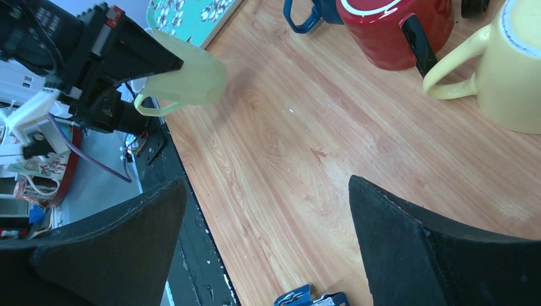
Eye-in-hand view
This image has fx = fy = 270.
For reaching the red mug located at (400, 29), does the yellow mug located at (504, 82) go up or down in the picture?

Up.

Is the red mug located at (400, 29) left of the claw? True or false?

False.

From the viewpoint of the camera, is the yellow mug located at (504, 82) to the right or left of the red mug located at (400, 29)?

Right.

